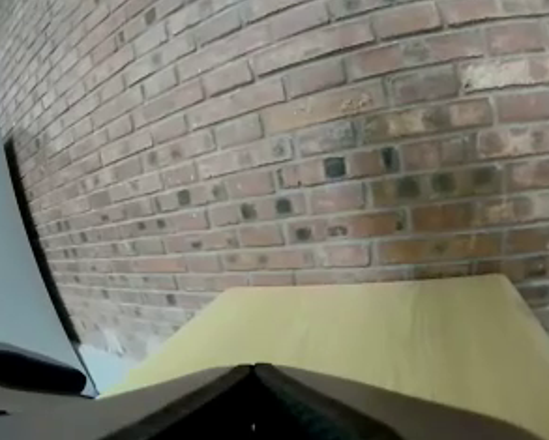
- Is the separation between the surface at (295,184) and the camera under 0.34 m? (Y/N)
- N
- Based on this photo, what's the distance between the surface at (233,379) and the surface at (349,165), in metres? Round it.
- Around 0.49 m.
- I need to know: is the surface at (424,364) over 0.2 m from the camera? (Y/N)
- Y
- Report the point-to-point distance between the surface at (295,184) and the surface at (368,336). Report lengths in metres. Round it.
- It comes to 0.32 m.
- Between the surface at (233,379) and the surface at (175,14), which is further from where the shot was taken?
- My answer is the surface at (175,14).
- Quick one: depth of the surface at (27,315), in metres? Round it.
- The depth is 0.97 m.
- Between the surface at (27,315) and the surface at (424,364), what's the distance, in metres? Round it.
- Close to 1.48 m.
